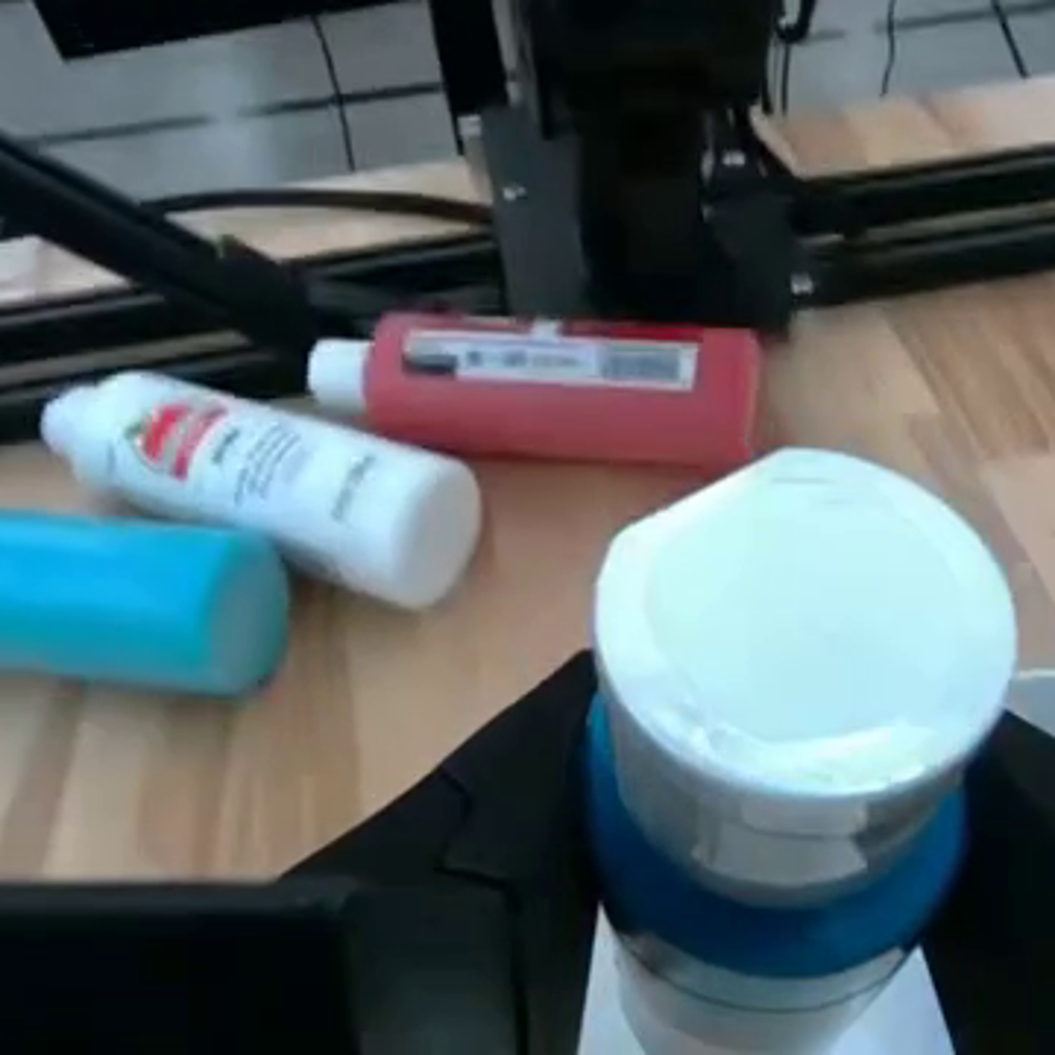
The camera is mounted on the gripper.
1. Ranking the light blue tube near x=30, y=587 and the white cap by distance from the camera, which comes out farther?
The light blue tube
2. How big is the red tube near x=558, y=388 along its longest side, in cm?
Approx. 13.9 centimeters
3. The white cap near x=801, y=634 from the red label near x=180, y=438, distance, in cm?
Approx. 29.5 centimeters
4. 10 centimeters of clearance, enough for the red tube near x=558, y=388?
Yes
